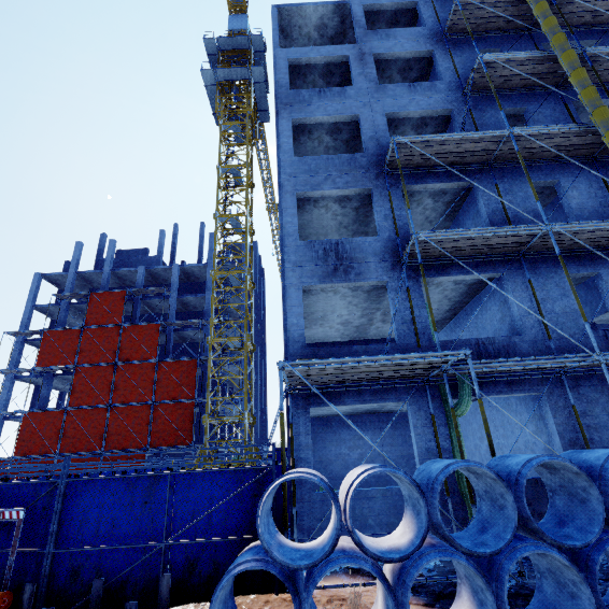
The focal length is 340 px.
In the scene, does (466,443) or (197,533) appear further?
(466,443)

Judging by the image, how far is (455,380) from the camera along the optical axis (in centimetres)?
1023

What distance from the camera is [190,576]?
19.1 ft

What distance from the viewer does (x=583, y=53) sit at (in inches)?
528

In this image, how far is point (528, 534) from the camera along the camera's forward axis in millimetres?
4971

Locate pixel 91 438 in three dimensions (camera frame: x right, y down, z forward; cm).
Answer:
(-1902, 1203, 3072)

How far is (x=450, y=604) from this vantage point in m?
5.59

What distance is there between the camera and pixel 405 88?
15.4 metres

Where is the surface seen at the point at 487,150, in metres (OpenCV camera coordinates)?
(6.74, -5.66, 12.72)

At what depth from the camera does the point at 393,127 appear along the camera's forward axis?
16116 mm

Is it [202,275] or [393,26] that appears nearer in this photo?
[393,26]

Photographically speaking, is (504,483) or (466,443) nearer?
(504,483)

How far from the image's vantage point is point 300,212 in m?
15.1

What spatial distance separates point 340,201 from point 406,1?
40.8ft

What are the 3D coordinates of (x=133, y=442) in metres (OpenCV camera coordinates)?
(-15.16, 12.33, 30.49)

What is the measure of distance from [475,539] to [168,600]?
4.76 m

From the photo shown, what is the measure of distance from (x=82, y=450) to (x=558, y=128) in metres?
38.8

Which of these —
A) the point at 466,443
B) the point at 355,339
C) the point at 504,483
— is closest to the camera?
the point at 504,483

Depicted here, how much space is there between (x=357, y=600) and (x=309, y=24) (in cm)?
2433

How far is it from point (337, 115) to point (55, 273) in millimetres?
39860

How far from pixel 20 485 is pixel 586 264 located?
55.0 ft

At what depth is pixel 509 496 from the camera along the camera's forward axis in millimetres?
4865

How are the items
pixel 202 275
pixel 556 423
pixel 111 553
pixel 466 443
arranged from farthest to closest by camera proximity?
pixel 202 275 > pixel 466 443 > pixel 556 423 > pixel 111 553
